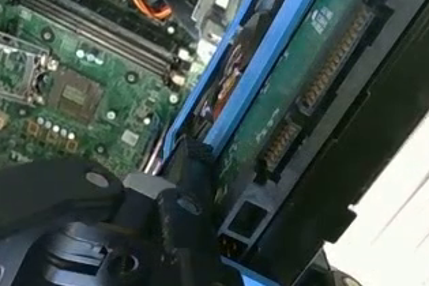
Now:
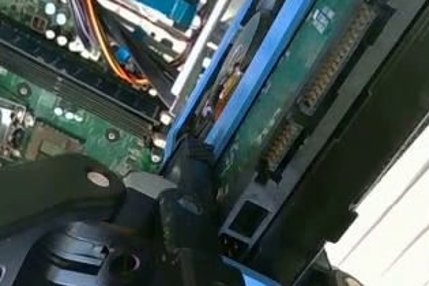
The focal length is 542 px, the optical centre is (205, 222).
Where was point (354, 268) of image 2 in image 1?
[367, 211]
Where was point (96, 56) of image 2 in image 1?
out of view
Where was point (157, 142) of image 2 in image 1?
[175, 79]
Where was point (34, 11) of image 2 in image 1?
out of view
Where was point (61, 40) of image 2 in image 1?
out of view
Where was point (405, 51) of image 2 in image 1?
on the gripper
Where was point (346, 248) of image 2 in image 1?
hidden
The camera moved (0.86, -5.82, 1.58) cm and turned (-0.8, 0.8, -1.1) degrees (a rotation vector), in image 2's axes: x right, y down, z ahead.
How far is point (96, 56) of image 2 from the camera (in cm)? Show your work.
In image 1: out of view, so can't triangulate
Depth by eye ≈ 37.1 cm
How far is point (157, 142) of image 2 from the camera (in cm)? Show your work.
In image 1: (175, 79)
Lens distortion: small
Corrected for the turn = (175, 79) rotated by (0.8, -0.8, 1.1) degrees = (170, 70)
Shift in y = 70 - 142 = -72 px
Pixels from centre = 70 - 222 = -152 px
Depth = (focal length * move down - pixels from centre * move ahead) / shift = (542 * (-5.82) - (-152) * 1.58) / (-72) = (-3154.44 - (-240.16)) / (-72) = -2914.28 / (-72) = 40.5 cm
